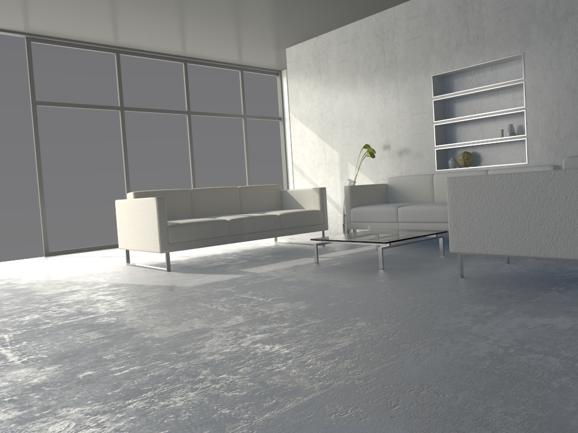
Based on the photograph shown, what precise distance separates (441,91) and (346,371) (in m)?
4.36

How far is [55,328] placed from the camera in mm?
2328

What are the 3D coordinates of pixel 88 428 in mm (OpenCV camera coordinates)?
(-510, 540, 1272)

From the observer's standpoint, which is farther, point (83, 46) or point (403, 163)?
point (83, 46)

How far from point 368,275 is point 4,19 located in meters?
4.57

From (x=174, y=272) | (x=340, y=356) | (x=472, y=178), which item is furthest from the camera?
(x=174, y=272)

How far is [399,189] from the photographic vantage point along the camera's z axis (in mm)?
5276

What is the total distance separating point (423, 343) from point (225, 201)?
3.44m

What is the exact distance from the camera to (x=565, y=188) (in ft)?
7.91

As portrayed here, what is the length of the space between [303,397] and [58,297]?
226 centimetres

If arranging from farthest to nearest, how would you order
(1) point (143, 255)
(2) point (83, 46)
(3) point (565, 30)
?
1. (2) point (83, 46)
2. (1) point (143, 255)
3. (3) point (565, 30)

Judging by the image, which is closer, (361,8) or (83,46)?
(361,8)

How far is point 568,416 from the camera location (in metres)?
1.18

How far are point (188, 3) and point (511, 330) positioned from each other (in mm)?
4404

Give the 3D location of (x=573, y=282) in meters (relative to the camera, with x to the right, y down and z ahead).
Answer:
(1.49, 0.35, 2.62)

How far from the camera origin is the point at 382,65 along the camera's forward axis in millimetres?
5605

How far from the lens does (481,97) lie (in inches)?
197

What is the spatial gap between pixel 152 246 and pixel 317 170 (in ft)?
9.95

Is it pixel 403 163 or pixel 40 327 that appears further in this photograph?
pixel 403 163

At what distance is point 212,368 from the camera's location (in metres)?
1.66

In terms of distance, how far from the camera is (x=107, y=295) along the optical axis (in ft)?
10.1

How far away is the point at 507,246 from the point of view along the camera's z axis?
8.69 feet

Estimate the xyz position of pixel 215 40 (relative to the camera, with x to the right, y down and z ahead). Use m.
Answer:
(-0.92, -2.19, 6.23)
